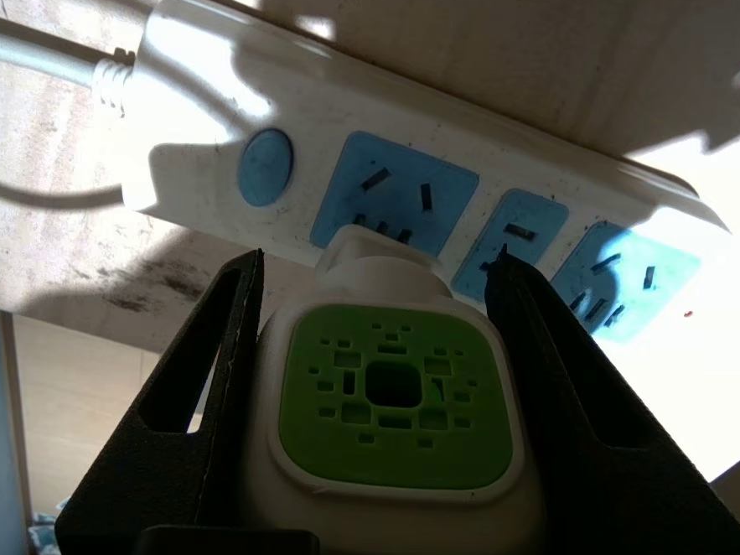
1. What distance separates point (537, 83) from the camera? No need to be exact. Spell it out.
Fifteen centimetres.
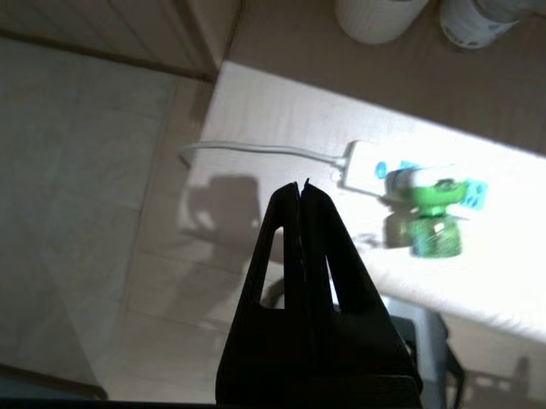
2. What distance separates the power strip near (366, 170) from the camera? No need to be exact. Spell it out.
Forty centimetres.
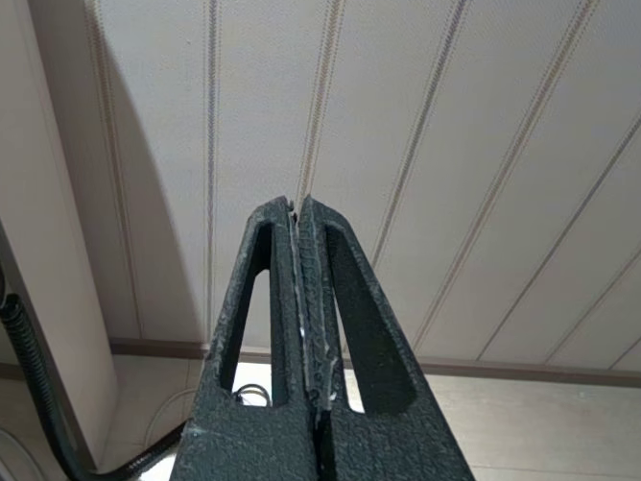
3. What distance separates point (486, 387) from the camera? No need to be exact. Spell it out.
One hundred twenty-four centimetres.
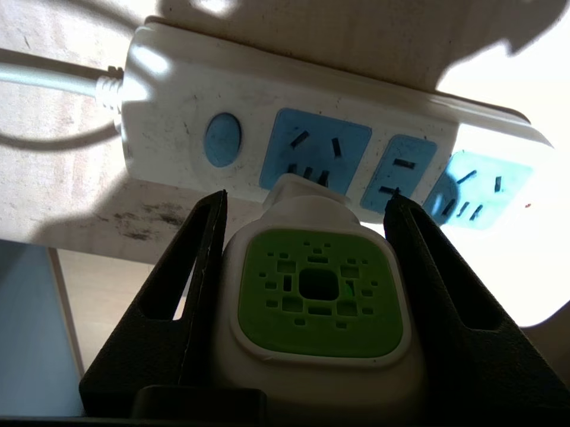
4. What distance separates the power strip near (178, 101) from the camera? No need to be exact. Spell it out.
Fourteen centimetres.
